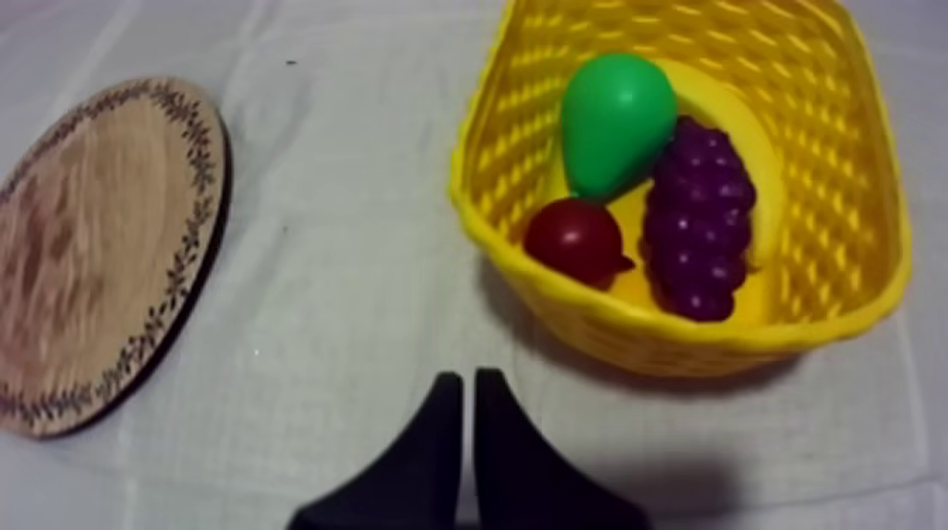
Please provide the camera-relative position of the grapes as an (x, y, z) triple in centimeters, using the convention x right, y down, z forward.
(9.4, -2.2, 23.3)
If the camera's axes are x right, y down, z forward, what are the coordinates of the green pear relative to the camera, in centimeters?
(6.2, -7.3, 26.2)
